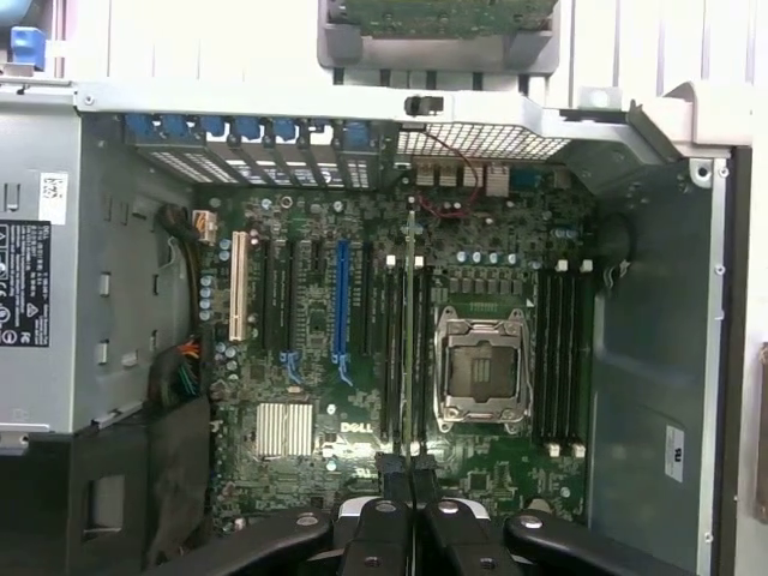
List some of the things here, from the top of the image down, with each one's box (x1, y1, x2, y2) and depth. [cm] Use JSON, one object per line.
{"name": "gray plastic holder", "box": [318, 0, 562, 76], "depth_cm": 38.2}
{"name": "blue plastic part", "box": [10, 26, 46, 71], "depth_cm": 24.0}
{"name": "blue plastic part", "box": [125, 113, 155, 137], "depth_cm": 26.3}
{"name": "blue plastic part", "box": [161, 114, 190, 138], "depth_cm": 26.3}
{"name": "blue plastic part", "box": [199, 115, 226, 137], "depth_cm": 26.4}
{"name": "blue plastic part", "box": [234, 116, 262, 140], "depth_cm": 26.4}
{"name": "blue plastic part", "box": [274, 119, 296, 142], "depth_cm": 26.4}
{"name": "blue plastic part", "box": [344, 121, 370, 150], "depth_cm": 26.6}
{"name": "green circuit board", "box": [198, 169, 594, 532], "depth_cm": 38.6}
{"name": "blue plastic part", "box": [510, 169, 540, 190], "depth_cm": 37.9}
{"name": "blue plastic part", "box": [331, 240, 353, 385], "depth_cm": 37.1}
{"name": "silver CPU socket", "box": [433, 306, 532, 433], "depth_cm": 38.6}
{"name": "blue plastic part", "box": [280, 352, 302, 385], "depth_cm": 37.0}

